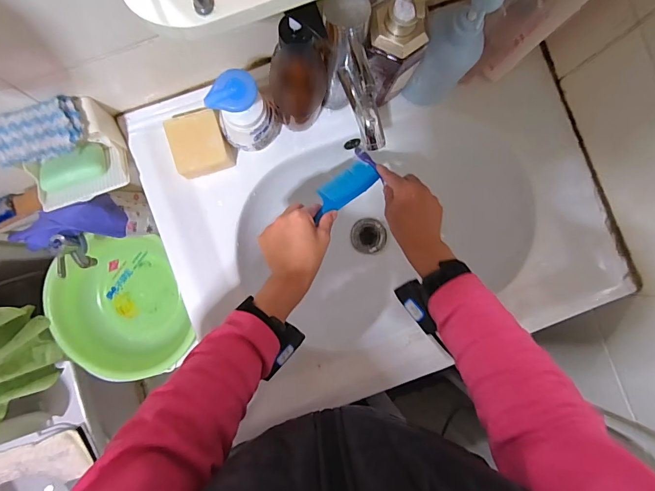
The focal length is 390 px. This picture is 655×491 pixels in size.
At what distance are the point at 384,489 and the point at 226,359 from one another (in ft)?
0.64

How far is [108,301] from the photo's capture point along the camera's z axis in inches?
35.72

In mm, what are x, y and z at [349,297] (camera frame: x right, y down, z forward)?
(37, 92, 685)

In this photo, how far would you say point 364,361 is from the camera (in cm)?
55.2

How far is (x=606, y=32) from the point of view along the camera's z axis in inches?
19.13

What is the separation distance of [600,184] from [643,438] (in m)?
0.44

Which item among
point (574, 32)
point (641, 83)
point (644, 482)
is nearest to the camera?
point (644, 482)

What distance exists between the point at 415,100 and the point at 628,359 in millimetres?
544

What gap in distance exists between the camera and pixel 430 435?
27.0cm

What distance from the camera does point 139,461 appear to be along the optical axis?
28.9cm

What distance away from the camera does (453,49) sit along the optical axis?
0.46 m

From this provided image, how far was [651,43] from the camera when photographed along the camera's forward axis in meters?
0.44

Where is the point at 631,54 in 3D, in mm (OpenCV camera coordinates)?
(354, -223, 465)

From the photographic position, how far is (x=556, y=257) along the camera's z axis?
57.3 cm

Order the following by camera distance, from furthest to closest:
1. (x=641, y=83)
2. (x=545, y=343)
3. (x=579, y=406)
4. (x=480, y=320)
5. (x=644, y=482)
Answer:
(x=545, y=343) → (x=641, y=83) → (x=480, y=320) → (x=579, y=406) → (x=644, y=482)

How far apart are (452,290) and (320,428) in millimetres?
212

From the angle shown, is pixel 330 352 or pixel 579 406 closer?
pixel 579 406

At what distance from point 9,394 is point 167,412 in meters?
0.62

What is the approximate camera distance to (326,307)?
2.171ft

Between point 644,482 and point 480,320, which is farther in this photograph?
point 480,320

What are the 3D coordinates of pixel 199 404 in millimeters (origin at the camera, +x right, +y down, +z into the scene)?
(-114, 142, 344)

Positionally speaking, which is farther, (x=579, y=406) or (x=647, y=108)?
(x=647, y=108)

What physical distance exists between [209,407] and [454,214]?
1.789 feet
